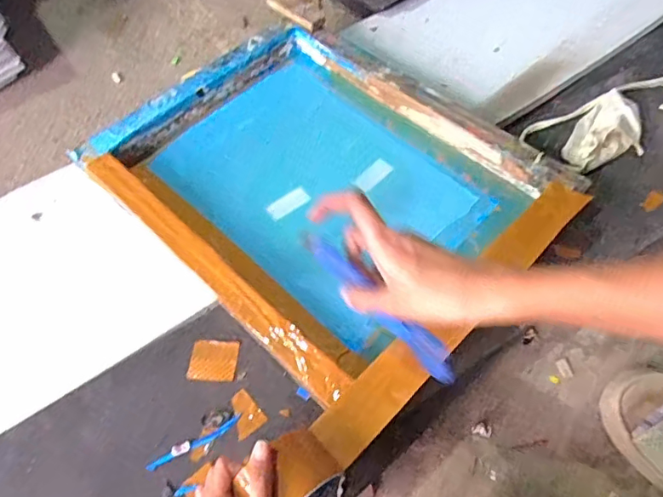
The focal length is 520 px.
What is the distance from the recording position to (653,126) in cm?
64.9

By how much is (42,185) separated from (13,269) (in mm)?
107

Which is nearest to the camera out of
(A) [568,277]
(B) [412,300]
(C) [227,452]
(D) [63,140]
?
(A) [568,277]

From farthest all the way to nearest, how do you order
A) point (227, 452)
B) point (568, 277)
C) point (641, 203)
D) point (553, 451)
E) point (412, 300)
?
point (641, 203) > point (553, 451) > point (227, 452) > point (412, 300) > point (568, 277)

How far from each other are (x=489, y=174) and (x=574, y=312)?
12.83 inches

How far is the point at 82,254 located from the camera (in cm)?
59.6

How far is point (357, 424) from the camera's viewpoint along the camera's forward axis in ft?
1.473

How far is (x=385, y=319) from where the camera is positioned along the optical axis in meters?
0.370

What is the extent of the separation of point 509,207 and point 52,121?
2.102 ft

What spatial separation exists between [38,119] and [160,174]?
10.24 inches

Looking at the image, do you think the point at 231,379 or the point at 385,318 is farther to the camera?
the point at 231,379

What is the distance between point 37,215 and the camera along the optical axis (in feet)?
2.026

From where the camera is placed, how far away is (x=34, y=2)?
0.831 metres

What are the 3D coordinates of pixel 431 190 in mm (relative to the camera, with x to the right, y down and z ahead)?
(118, -68, 613)

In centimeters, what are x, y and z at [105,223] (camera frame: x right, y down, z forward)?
(-25.9, -2.9, 60.3)

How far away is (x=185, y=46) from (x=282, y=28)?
0.634ft

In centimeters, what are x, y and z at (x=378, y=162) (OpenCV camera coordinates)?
(5.7, -10.4, 63.6)

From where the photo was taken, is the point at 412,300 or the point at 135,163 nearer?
the point at 412,300

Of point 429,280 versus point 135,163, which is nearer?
point 429,280

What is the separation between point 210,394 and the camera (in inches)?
19.76

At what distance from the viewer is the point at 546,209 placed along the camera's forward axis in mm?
537

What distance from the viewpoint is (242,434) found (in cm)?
48.4

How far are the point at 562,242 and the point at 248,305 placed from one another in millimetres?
346
